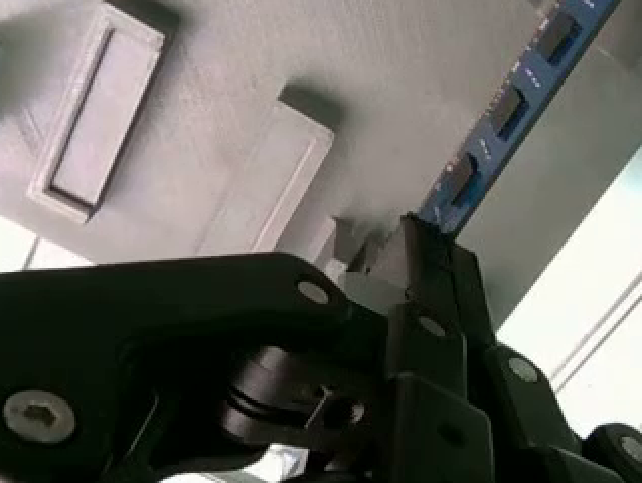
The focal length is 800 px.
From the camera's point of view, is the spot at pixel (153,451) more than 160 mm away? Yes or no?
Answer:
No.
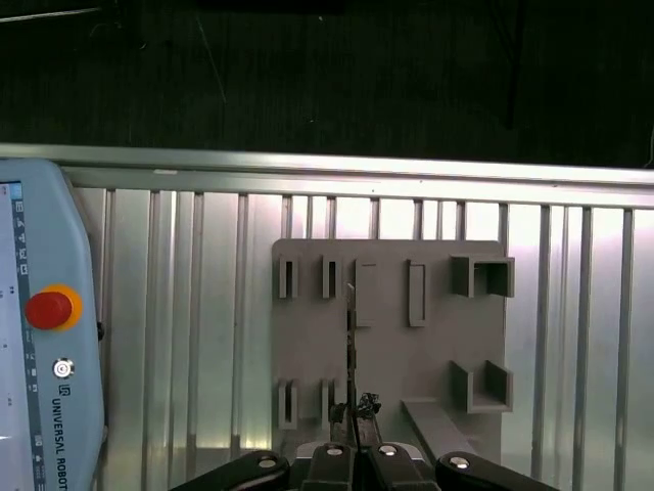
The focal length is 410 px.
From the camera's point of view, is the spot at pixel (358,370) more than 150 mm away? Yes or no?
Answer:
Yes.
